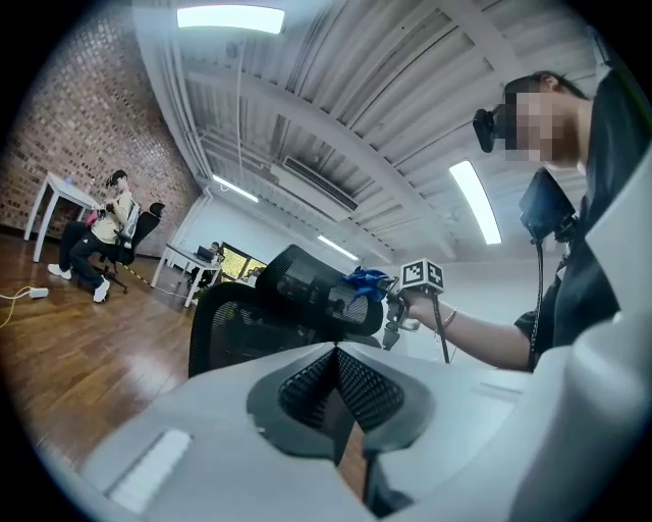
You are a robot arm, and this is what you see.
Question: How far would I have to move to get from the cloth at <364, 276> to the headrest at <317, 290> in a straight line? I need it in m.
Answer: 0.15

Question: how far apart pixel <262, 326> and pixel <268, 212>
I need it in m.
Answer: 4.29

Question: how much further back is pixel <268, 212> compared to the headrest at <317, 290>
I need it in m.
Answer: 3.60

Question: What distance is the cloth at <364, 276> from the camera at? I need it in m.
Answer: 0.46

